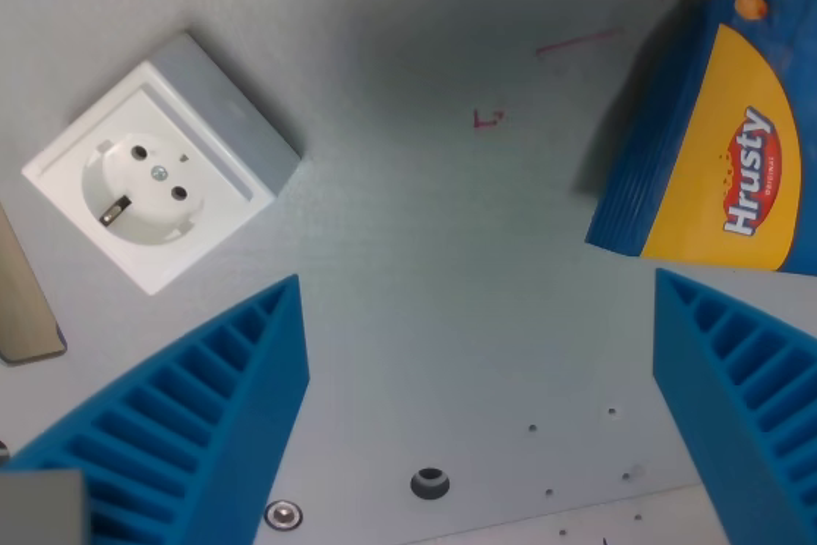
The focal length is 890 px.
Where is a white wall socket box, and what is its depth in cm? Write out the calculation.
Position in the image: (167, 166)
Edge pixels: (90, 236), (244, 97)
Size in pixels = sqrt((244 - 90)^2 + (236 - 97)^2) = 207 px
Real size: about 7.4 cm
Distance = focal length * real size / size in pixels = 890 * 7.4 / 207 = 31.8 cm
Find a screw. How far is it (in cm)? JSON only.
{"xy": [281, 514], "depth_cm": 41.9}
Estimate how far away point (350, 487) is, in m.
0.415
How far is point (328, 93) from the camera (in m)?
0.340
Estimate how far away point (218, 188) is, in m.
0.302
